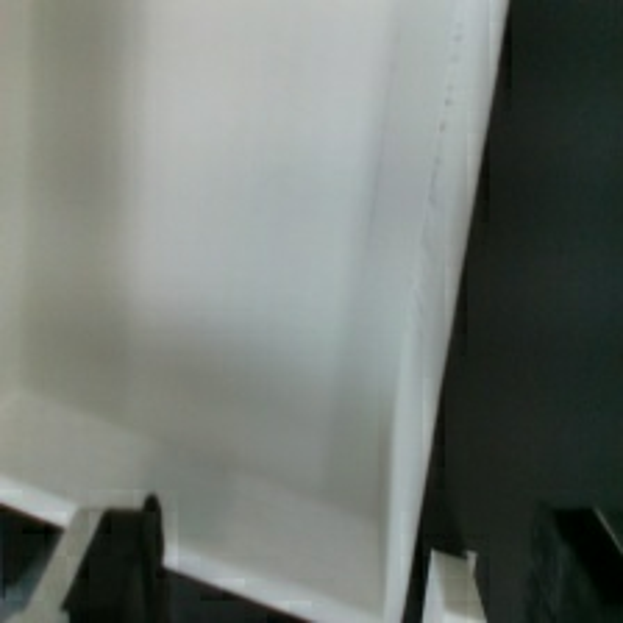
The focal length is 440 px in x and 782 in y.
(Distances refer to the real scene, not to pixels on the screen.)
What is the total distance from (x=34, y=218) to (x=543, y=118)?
246 mm

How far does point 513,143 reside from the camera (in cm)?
20.5

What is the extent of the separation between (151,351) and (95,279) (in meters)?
0.034

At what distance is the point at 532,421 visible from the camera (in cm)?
22.4

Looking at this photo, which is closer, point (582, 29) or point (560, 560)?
point (560, 560)

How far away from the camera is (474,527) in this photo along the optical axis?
234mm

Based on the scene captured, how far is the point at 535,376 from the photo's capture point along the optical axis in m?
0.221

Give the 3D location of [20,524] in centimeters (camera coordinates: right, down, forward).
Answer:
(-16.5, 6.9, 24.6)

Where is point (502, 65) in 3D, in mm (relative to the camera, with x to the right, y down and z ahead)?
(85, -62, 201)

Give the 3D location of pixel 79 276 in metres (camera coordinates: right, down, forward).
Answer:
(-0.119, -0.008, 0.222)

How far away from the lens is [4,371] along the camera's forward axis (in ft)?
0.756

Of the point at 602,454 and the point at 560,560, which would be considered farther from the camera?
the point at 602,454

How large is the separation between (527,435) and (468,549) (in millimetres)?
46

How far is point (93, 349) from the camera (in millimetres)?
226

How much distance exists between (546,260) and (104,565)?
0.205 m

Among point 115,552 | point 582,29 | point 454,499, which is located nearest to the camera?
point 115,552

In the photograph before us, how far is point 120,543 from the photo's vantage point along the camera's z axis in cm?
7.6

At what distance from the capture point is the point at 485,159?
8.14 inches

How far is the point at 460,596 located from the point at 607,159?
0.136m

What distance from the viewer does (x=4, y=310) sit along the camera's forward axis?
226mm

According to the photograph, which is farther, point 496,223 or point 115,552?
point 496,223

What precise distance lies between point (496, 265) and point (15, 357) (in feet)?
0.808

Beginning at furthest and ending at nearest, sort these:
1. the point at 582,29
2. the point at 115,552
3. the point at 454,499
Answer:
the point at 454,499
the point at 582,29
the point at 115,552
